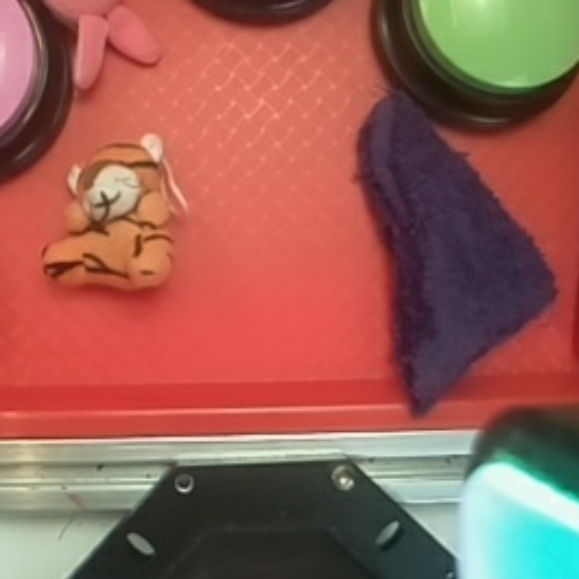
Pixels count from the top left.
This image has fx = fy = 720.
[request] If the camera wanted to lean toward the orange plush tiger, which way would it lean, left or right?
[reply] Left
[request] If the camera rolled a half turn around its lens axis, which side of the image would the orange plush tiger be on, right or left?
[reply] Right
